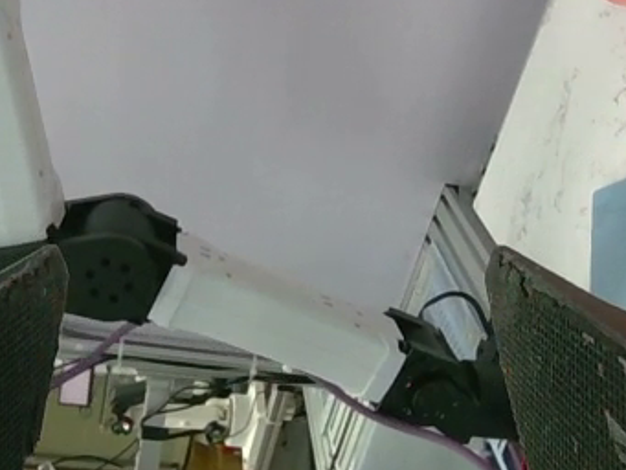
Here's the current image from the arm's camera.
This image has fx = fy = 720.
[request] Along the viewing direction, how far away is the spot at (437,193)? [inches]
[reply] 35.1 in, roughly.
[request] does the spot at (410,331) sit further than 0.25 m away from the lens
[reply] yes
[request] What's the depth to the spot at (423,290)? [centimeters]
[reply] Close to 90.1 cm.
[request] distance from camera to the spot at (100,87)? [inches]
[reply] Maybe 29.7 in.
